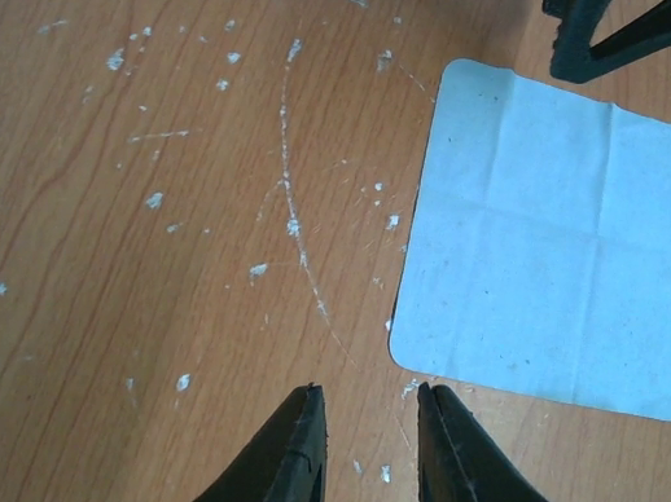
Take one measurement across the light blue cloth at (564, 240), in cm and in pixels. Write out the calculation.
Actual size ≈ 13.3 cm
Edge pixels: (534, 394), (593, 101)
Size in pixels = √((593 - 534)² + (394 - 101)²) = 299 px
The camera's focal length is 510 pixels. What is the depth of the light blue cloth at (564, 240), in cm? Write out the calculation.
Depth = focal length × actual size / size in pixels = 510 × 13.3 / 299 = 22.7 cm
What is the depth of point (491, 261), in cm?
21.2
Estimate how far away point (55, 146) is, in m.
0.184
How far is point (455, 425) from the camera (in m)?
0.074
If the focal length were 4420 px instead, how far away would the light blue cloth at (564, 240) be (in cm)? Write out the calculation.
Depth = focal length × actual size / size in pixels = 4420 × 13.3 / 299 = 196.6 cm
